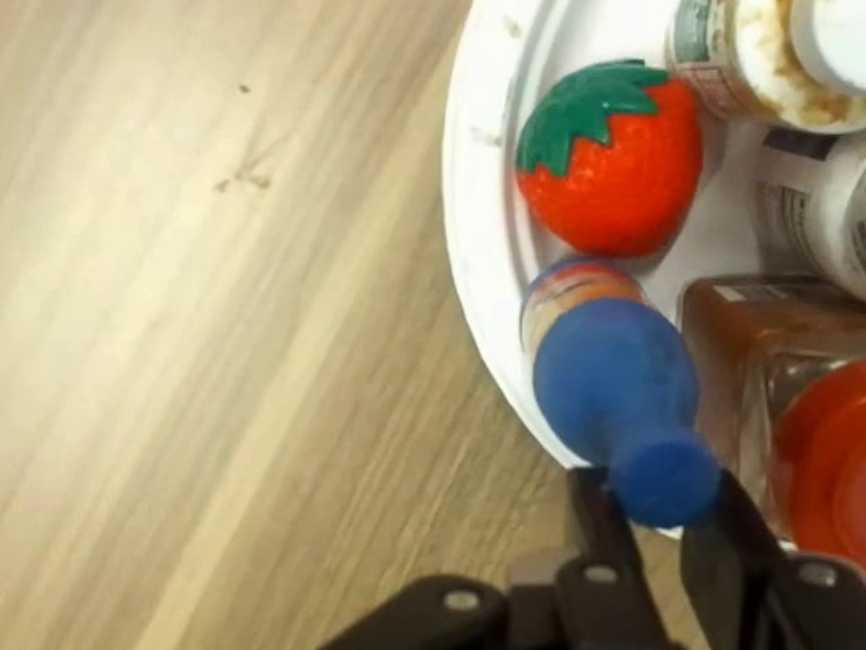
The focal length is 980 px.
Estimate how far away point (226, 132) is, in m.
0.260
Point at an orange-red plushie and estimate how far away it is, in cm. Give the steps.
Position in the image: (611, 139)
Opposite edges: (609, 63), (609, 255)
Apparent span = 255 − 63 = 192 px
Physical span ≈ 4.3 cm
Distance = focal length × physical span ÷ apparent span = 980 × 4.3 ÷ 192 = 21.9 cm
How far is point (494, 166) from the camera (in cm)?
24.3
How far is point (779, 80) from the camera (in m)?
0.182
